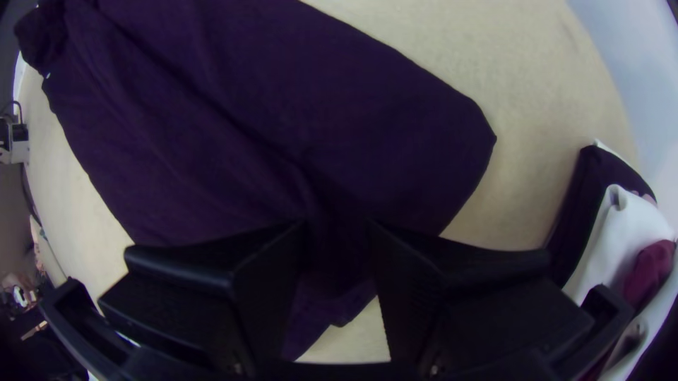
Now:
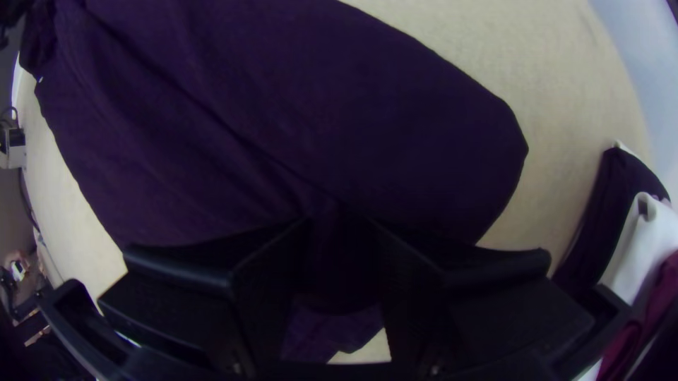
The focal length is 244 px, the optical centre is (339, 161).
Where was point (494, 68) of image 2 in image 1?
[470, 74]
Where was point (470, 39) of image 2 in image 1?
[448, 50]
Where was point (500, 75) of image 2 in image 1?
[475, 80]
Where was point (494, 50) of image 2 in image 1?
[470, 59]
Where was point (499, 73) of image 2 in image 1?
[474, 79]
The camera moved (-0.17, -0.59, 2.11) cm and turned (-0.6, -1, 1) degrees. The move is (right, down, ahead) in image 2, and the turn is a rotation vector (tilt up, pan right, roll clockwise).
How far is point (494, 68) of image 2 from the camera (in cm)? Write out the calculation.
Match in image 1: (470, 74)
Lens distortion: too large to triangulate
Estimated depth: about 10.5 cm
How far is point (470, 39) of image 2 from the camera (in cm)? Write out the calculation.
Match in image 1: (448, 50)
Lens distortion: too large to triangulate
Estimated depth: about 10.3 cm
